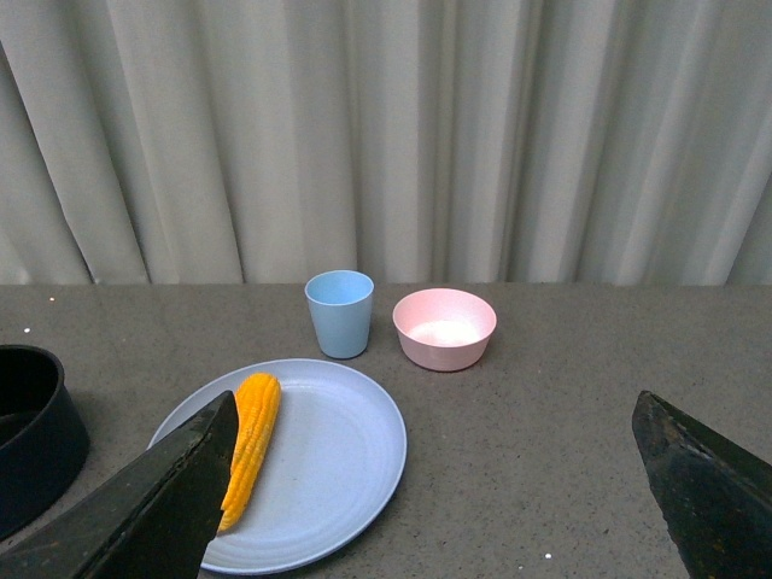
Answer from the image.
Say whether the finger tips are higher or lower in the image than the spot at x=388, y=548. higher
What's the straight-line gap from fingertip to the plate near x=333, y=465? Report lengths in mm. about 350 mm
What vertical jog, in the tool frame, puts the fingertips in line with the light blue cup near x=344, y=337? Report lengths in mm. 239 mm down
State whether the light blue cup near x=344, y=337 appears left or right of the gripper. left
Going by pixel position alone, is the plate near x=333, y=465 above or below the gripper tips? below
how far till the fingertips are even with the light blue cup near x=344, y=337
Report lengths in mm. about 365 mm
